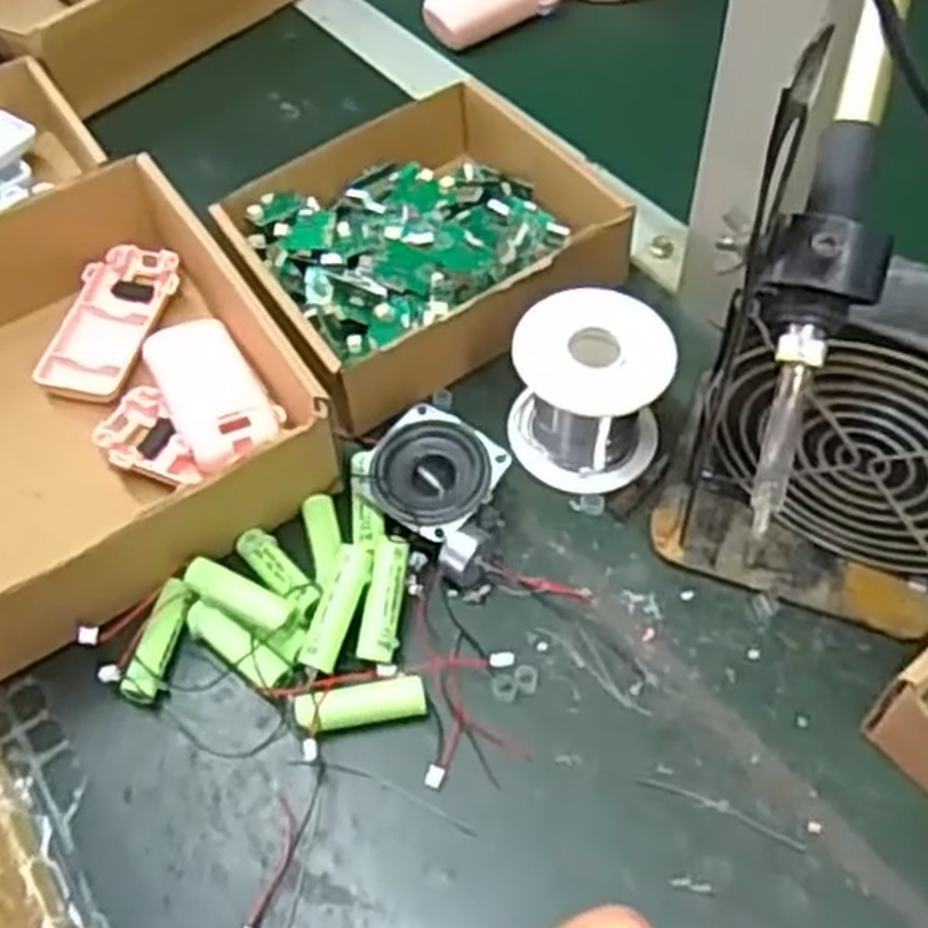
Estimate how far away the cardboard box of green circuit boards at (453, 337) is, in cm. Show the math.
Endpoints: (290, 337), (587, 161)
Actual size: about 17.5 cm
Apparent size = sqrt((587 - 290)^2 + (337 - 161)^2) = 345 px
Focal length: about 1070 px
Depth = focal length * actual size / apparent size = 1070 * 17.5 / 345 = 54.3 cm
